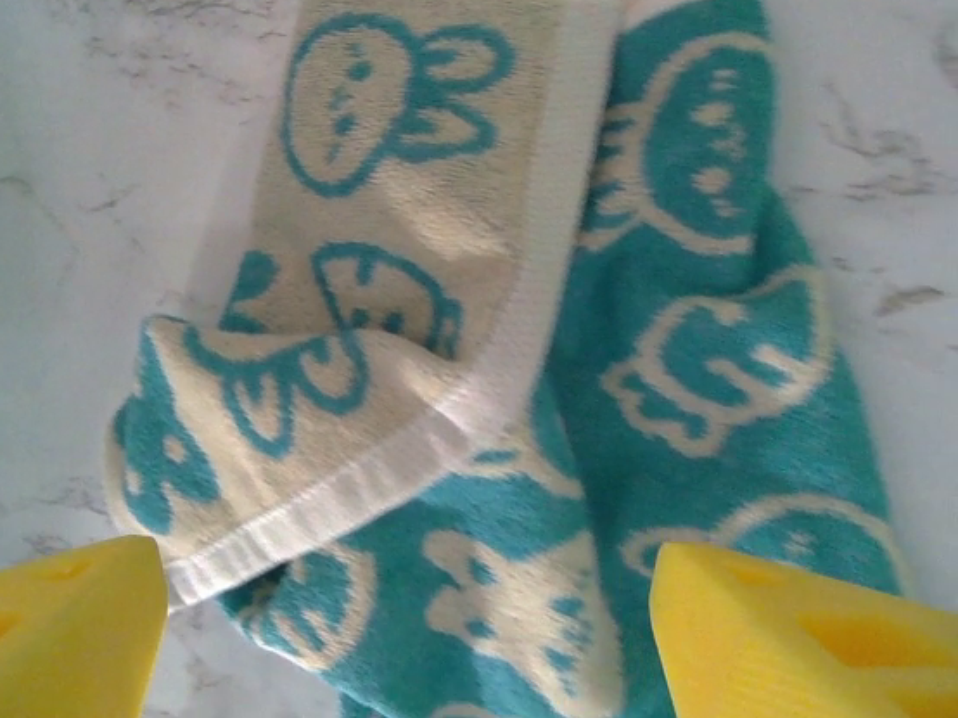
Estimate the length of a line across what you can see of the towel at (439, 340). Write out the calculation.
True size ≈ 17.2 cm
Edge pixels: (142, 340), (832, 340)
Apparent size = 832 - 142 = 690 px
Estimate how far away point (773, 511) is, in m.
0.160
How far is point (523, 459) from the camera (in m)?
0.151
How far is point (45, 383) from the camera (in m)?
0.253
